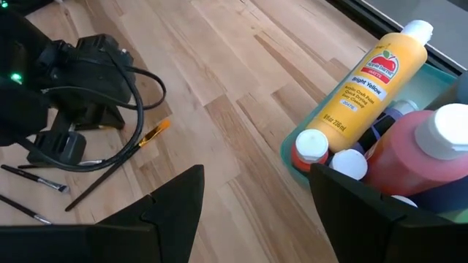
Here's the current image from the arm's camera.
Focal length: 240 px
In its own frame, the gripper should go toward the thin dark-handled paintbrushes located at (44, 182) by two hundred ninety-five millimetres left and one hundred thirty-five millimetres down.
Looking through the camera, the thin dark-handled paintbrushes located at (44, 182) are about three hundred forty-two millimetres away.
